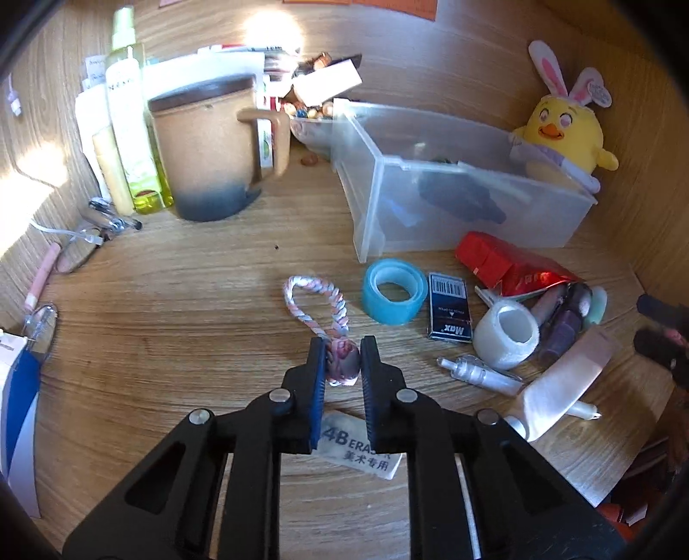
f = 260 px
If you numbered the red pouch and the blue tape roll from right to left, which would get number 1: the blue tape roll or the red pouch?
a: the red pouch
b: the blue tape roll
a
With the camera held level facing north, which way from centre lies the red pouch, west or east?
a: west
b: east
b
